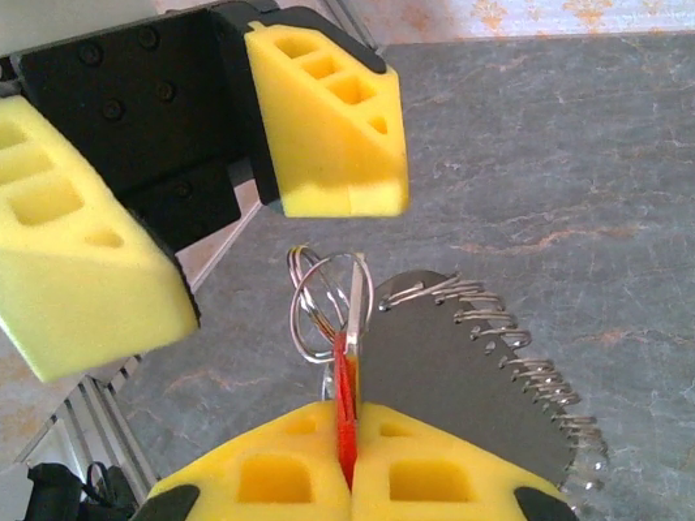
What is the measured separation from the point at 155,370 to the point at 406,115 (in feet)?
1.629

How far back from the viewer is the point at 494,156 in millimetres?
569

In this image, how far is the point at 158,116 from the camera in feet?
0.481

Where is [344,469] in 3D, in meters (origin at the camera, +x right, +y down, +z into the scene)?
(0.000, 0.028, 0.070)

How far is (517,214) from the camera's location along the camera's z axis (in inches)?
20.05

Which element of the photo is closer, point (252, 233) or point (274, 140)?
point (274, 140)

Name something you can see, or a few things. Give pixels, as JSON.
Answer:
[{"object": "keyring", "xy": [347, 379]}]

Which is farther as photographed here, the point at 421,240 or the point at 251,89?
the point at 421,240

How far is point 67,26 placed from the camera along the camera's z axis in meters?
0.133

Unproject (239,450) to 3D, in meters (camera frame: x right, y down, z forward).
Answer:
(-0.015, 0.027, 0.074)

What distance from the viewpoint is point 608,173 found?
0.475 m

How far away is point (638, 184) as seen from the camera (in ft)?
1.481

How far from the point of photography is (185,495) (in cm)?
6.4

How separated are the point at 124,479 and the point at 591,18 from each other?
780 millimetres

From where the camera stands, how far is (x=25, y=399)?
2.504ft

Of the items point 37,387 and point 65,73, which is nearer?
point 65,73

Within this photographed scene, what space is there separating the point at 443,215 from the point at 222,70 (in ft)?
1.431

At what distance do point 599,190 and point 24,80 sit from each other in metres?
0.470
